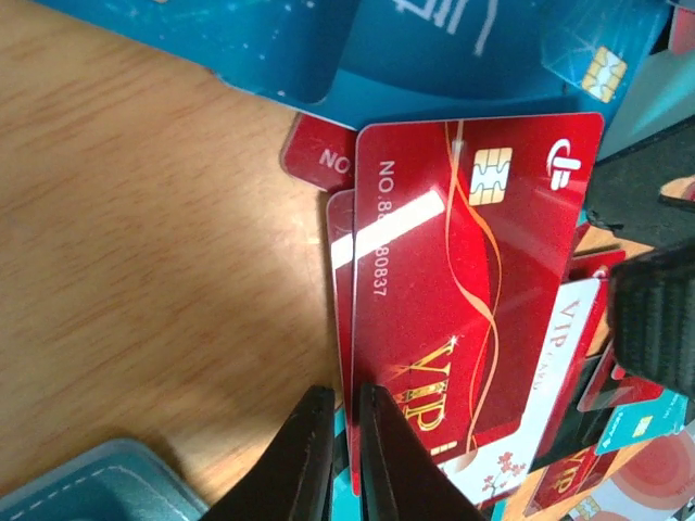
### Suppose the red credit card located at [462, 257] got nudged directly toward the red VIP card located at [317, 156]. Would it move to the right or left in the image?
left

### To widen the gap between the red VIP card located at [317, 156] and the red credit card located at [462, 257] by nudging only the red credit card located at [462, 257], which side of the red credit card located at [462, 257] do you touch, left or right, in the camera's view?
left

